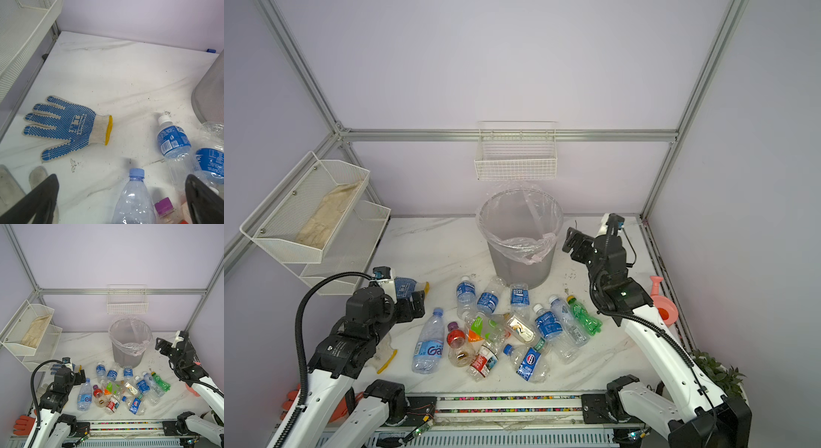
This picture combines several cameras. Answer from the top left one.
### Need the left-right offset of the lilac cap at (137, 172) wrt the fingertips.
3.0 cm to the right.

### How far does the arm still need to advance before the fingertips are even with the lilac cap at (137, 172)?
10.9 cm.

